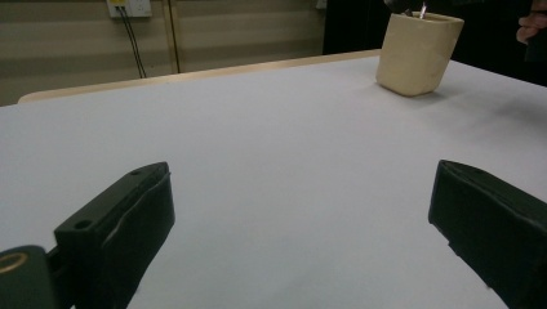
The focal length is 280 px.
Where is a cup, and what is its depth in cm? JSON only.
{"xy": [419, 53], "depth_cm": 39.1}
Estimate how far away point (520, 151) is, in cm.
32.0
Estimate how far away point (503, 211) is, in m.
0.07
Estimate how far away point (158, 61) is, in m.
1.42
